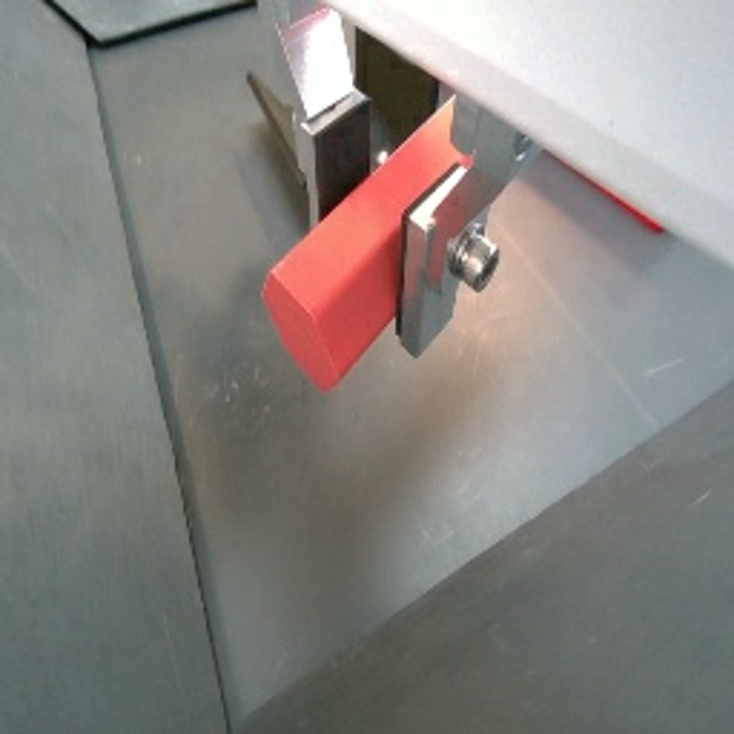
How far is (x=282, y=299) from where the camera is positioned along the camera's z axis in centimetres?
11.9

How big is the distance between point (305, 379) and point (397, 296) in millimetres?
148

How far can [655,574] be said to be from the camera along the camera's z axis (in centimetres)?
16.1

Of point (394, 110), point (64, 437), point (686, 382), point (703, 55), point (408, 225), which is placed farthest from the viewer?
point (394, 110)

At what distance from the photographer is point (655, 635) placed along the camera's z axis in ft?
0.464

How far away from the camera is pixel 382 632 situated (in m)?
0.196

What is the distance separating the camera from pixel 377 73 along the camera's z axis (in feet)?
1.213

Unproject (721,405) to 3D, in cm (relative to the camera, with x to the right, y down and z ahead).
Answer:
(19.8, 1.6, 24.2)

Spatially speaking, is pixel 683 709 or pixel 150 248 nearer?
pixel 683 709

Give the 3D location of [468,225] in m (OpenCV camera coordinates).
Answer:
(0.027, -0.027, 0.111)

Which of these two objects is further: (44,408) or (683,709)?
(44,408)

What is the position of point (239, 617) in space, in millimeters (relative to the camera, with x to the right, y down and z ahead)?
(-57, 89, 211)

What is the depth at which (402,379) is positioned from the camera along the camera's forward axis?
0.888 feet

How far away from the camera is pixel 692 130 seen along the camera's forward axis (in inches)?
2.07

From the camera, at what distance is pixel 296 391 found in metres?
0.268

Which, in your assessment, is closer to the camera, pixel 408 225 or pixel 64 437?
pixel 408 225

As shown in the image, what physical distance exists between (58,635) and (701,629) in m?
0.215

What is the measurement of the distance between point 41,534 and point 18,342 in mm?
80

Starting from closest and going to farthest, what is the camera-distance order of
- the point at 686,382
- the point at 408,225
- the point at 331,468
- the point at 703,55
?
the point at 703,55, the point at 408,225, the point at 331,468, the point at 686,382

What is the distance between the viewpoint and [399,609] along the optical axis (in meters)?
0.212

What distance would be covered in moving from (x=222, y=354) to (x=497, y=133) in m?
0.220

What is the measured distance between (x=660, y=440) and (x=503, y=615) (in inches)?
5.02
